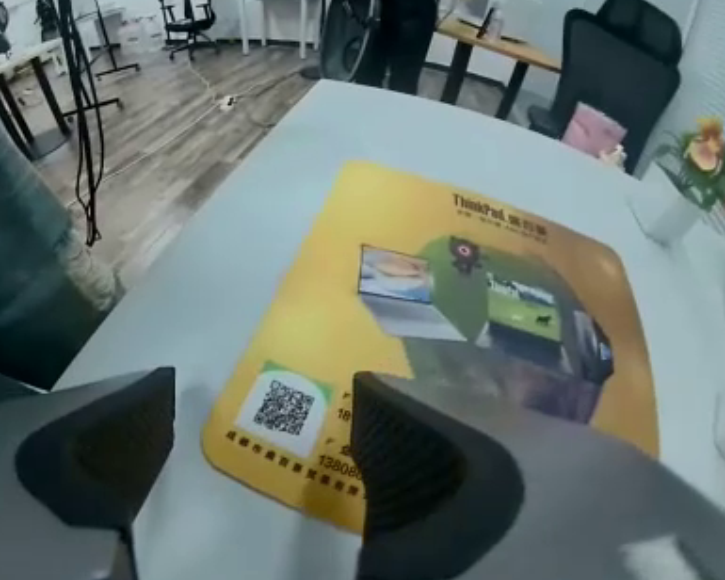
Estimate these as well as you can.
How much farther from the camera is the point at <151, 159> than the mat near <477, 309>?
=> I'd say 101.4 cm.
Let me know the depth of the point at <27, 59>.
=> The point at <27, 59> sits about 57.0 cm away.
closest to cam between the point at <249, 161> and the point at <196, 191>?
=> The point at <249, 161> is in front.
